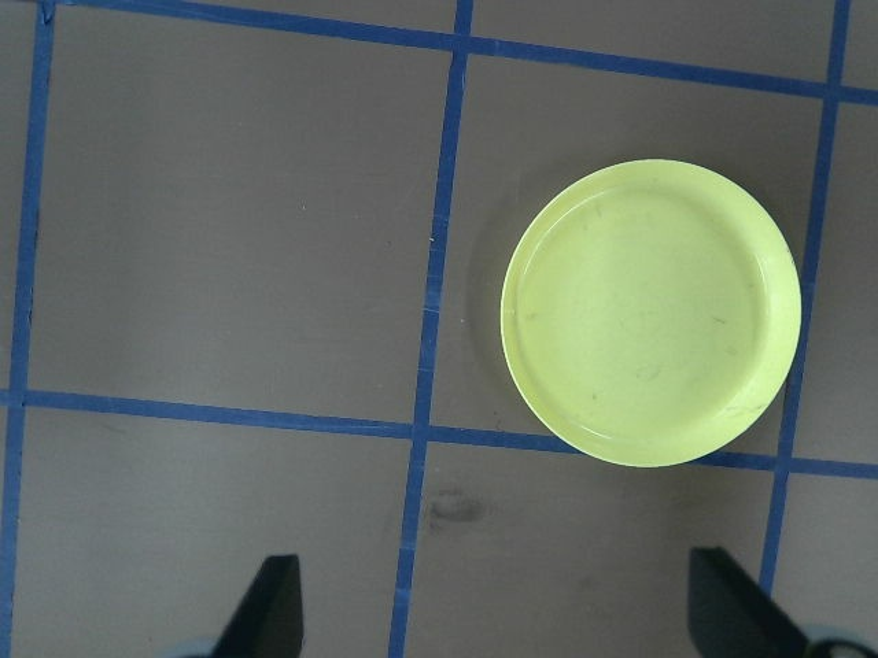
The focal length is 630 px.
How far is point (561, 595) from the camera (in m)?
0.41
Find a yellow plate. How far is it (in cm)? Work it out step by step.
Location: (650, 311)
Edge pixels: (650, 159), (650, 466)
Size in the image = 466 − 159 = 307 px
Actual size ≈ 18.5 cm
Distance = focal length × actual size / size in the image = 630 × 18.5 / 307 = 38.0 cm
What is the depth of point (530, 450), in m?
0.40
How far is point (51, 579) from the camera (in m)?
0.39
